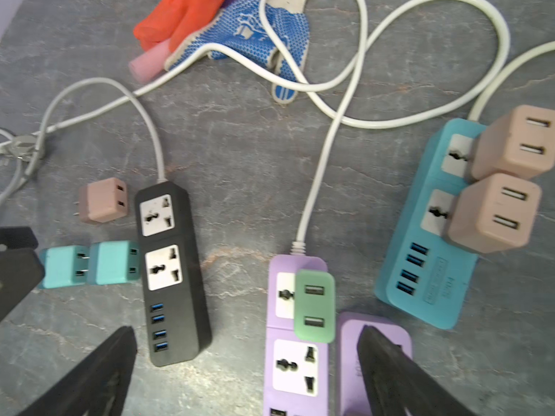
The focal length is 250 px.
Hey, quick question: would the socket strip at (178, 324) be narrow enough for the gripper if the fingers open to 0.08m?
Yep.
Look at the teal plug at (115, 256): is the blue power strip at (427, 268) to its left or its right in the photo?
right
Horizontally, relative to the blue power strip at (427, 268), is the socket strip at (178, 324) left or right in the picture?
left
